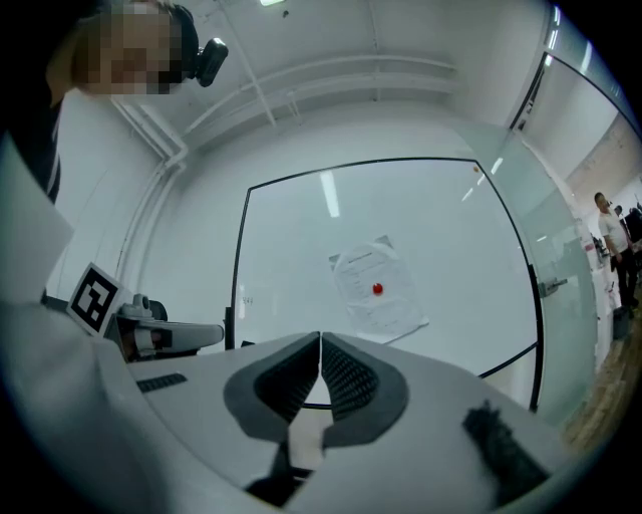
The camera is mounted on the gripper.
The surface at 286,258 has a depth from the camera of 514 millimeters.
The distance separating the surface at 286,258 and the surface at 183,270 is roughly 1236 millimeters.
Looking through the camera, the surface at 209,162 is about 1672 millimeters away.
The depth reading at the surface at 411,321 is 370 millimeters.
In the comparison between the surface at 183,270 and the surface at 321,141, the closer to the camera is the surface at 183,270.
